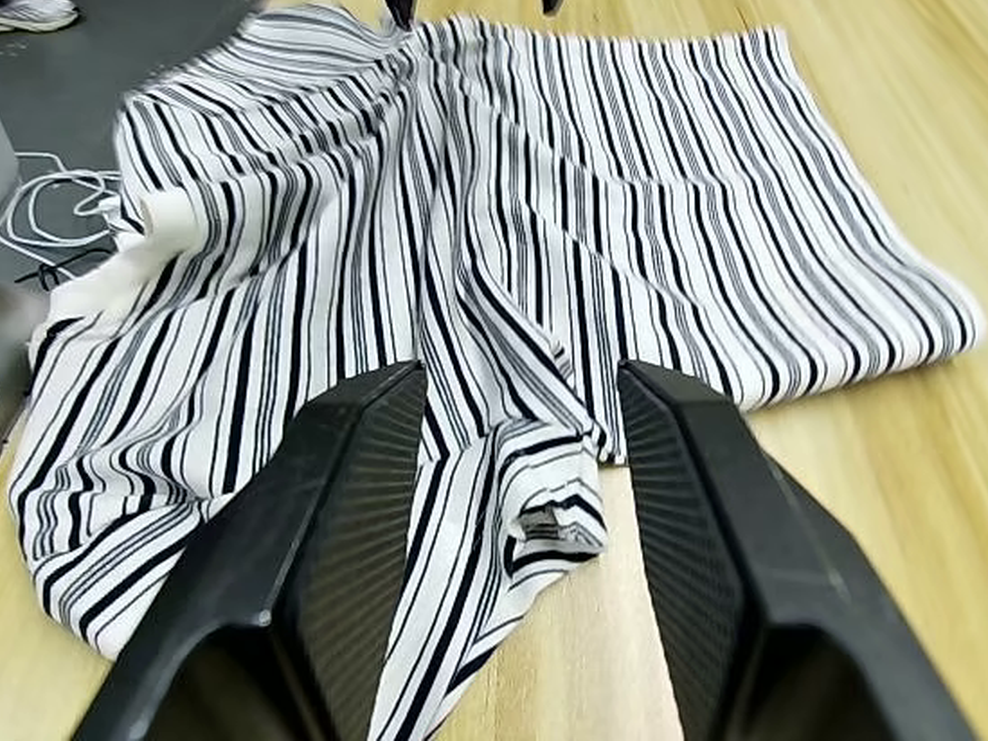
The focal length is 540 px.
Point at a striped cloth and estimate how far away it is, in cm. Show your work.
Position in the image: (515, 209)
Opposite edges: (36, 587), (787, 52)
Span in pixels = sqrt((787 - 36)^2 + (587 - 52)^2) = 922 px
True span ≈ 47.2 cm
Distance from the camera = focal length * true span / span in pixels = 540 * 47.2 / 922 = 27.6 cm
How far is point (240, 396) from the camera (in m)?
0.20
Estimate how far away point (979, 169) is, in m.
0.31
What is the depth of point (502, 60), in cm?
34.4
